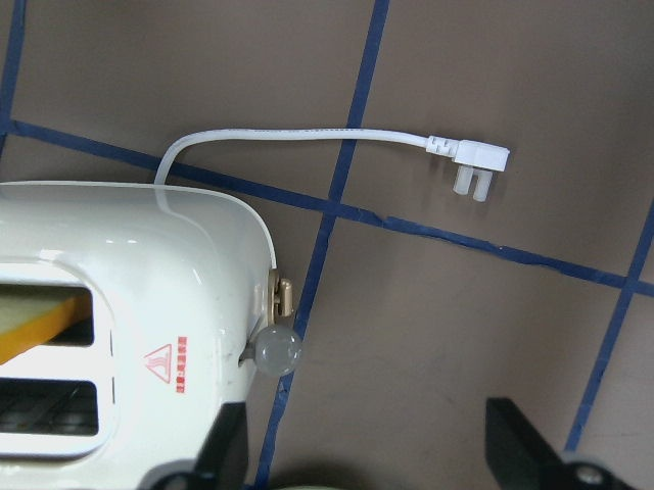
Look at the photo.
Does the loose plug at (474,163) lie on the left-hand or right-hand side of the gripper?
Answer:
Right, no doubt.
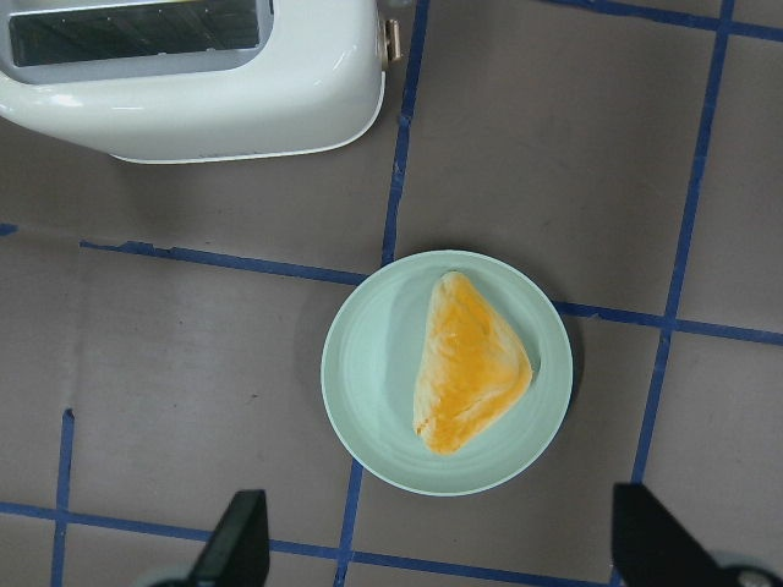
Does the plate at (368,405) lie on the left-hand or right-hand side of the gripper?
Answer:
Left, no doubt.
